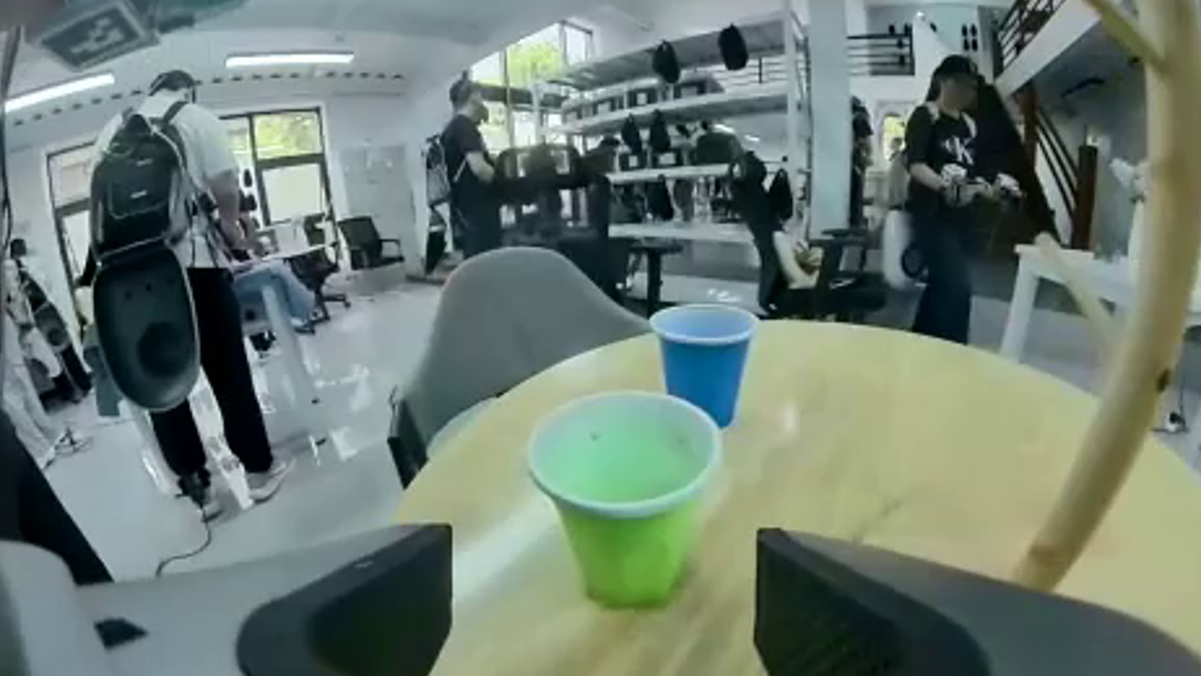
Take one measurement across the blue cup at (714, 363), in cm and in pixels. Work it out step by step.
Physical span ≈ 5.5 cm
Edge pixels: (662, 353), (743, 370)
Span in pixels = √((743 − 662)² + (370 − 353)²) = 83 px
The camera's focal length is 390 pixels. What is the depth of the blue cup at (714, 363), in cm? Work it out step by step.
Depth = focal length × physical span ÷ span in pixels = 390 × 5.5 ÷ 83 = 25.8 cm
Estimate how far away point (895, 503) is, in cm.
19.2
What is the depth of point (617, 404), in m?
0.177
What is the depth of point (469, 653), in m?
0.146
